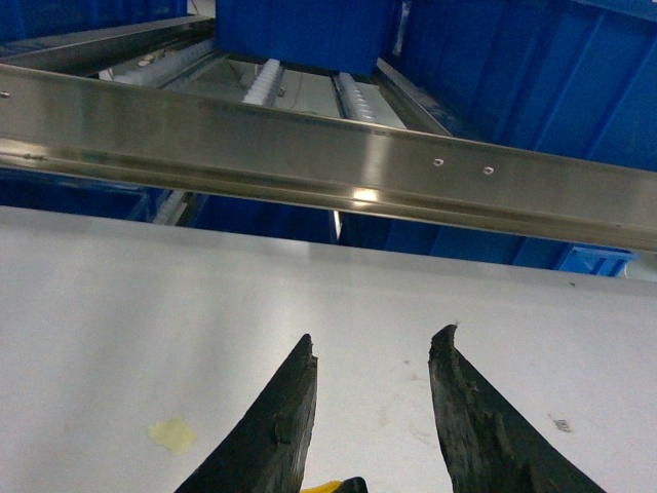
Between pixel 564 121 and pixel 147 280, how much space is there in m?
0.460

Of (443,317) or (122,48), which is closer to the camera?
(443,317)

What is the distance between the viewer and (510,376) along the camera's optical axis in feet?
1.368

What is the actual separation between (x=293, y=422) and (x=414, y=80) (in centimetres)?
79.5

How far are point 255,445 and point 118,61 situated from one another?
2.297 ft

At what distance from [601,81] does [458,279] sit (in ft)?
0.834

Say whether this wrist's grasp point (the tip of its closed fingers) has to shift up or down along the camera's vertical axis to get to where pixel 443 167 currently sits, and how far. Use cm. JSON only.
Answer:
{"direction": "up", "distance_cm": 11.0}

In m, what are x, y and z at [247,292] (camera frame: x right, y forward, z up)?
(-0.093, 0.435, -0.040)

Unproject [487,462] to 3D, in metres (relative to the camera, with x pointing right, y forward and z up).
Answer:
(0.026, 0.069, -0.035)

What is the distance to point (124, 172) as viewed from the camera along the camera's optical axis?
0.400 metres

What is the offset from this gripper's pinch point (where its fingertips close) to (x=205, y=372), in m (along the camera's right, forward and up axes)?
(-0.122, 0.257, -0.080)

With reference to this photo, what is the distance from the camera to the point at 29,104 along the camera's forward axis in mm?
356

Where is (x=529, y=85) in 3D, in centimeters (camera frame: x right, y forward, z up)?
(18.8, 39.9, 16.5)

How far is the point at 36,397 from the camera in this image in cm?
31.6

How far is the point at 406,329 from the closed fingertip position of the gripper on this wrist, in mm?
347

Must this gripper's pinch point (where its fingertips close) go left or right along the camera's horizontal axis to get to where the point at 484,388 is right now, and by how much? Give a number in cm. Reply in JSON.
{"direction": "right", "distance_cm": 2.0}

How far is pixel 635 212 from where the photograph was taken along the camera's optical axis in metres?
0.464

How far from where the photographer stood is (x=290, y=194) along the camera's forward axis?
1.389ft

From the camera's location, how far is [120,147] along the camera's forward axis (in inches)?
15.15

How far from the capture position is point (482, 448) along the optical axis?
70 mm

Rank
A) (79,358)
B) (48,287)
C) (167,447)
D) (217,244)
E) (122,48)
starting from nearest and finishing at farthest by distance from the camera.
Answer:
(167,447) → (79,358) → (48,287) → (217,244) → (122,48)

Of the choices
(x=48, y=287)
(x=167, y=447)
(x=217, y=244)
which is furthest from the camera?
(x=217, y=244)

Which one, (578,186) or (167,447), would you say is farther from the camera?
(578,186)

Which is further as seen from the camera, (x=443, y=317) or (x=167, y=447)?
(x=443, y=317)

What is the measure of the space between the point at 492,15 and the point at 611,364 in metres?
0.423

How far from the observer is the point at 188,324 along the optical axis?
392 mm

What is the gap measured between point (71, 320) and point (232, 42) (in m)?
0.783
